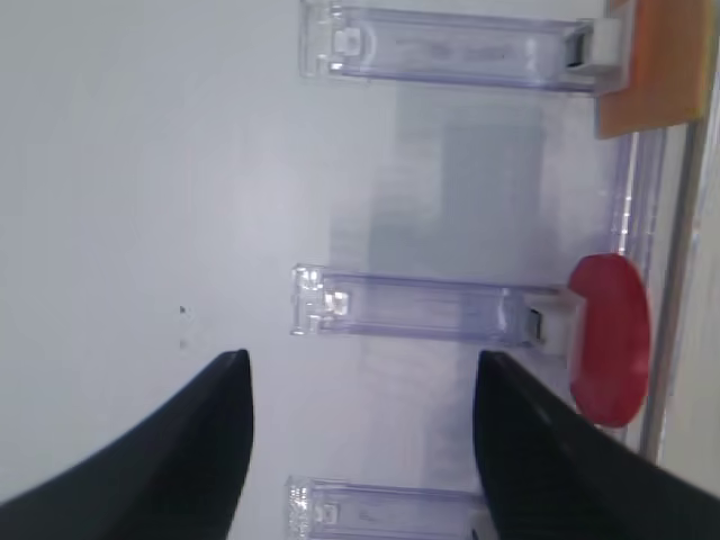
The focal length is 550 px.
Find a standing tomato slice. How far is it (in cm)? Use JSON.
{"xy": [608, 339], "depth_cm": 24.2}
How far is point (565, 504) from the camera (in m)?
0.073
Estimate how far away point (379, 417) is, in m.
0.317
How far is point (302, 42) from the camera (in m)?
0.289
